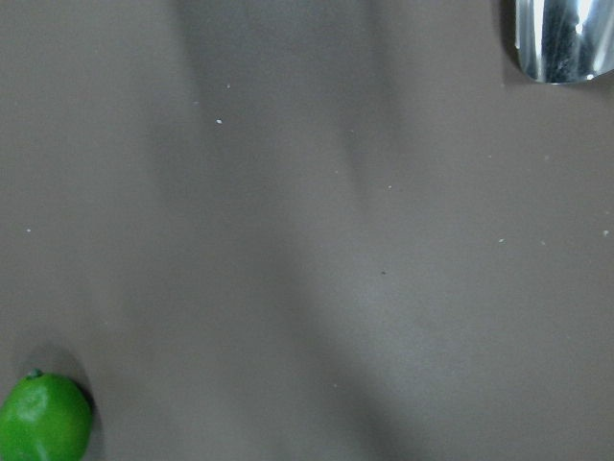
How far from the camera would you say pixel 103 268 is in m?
0.308

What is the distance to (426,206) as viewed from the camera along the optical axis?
0.959ft

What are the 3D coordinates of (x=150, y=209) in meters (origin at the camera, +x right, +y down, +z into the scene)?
(-0.107, -0.013, 0.301)

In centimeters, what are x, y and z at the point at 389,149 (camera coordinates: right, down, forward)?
(5.3, -5.2, 28.9)

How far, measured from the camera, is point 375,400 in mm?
310

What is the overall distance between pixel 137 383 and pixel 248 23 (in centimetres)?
25.8

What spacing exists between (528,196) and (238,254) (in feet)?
0.640

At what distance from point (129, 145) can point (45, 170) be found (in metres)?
0.062

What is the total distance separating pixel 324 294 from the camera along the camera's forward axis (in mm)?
303

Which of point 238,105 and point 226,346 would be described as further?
point 226,346

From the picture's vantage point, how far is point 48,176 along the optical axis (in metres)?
0.302

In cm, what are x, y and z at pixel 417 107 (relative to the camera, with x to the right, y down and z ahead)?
(7.0, -7.8, 28.5)

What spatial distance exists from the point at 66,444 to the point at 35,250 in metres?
0.131

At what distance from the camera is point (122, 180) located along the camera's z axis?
11.80 inches

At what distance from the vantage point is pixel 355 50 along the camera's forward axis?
0.282 meters

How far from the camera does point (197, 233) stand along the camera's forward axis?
302 millimetres

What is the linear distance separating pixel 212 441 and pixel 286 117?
234mm

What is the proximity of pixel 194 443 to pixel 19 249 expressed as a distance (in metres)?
0.185

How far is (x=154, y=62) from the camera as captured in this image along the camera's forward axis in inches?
11.38
